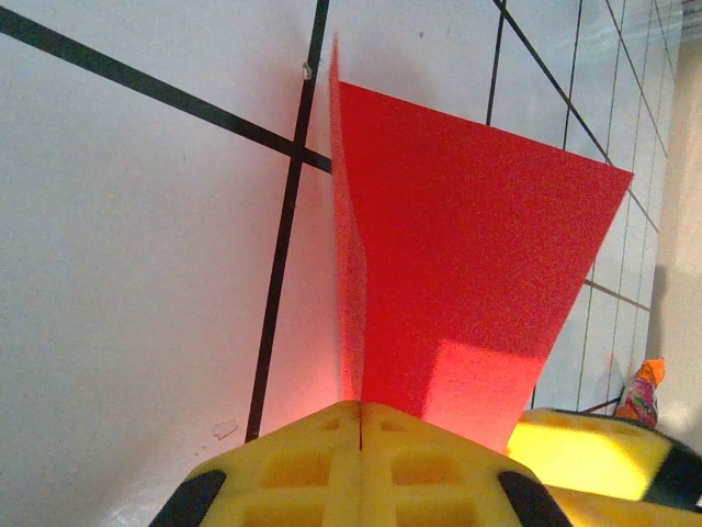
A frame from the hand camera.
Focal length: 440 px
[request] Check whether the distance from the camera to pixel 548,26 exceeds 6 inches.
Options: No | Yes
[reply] Yes
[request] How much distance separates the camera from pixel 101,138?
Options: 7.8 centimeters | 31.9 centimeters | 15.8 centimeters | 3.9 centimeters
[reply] 7.8 centimeters
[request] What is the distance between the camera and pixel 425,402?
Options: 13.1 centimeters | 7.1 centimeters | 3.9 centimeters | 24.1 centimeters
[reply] 13.1 centimeters
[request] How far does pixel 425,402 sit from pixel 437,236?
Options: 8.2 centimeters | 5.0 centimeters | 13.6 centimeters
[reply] 5.0 centimeters
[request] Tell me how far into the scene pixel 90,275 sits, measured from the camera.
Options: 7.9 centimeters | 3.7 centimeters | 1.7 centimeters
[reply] 7.9 centimeters
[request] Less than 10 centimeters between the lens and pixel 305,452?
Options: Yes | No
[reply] Yes
